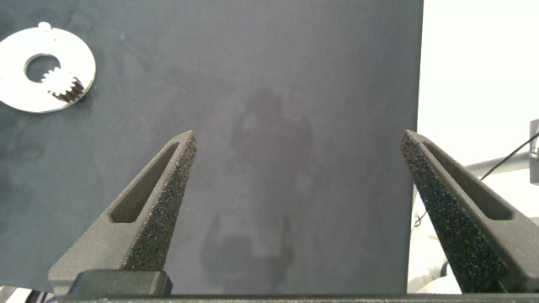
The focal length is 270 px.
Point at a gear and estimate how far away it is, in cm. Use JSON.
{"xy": [64, 85], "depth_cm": 38.5}
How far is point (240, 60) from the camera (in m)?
0.474
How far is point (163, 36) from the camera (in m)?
0.463
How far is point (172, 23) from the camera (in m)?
0.471
